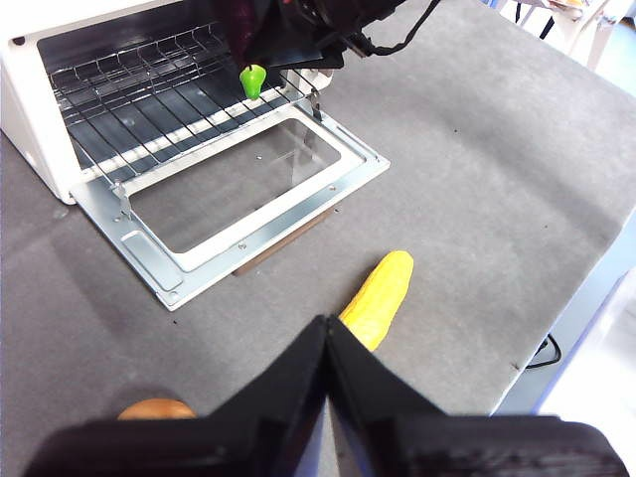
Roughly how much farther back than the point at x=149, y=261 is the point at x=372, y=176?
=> Roughly 4.5 inches farther from the camera.
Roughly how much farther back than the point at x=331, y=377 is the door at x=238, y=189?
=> Roughly 16.3 inches farther from the camera.
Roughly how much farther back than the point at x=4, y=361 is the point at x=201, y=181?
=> Roughly 5.8 inches farther from the camera.
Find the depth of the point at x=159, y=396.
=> It's roughly 14.8 inches from the lens.
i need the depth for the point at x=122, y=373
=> Depth: 15.1 inches.
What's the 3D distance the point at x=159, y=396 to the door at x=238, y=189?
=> It comes to 9.5 inches.
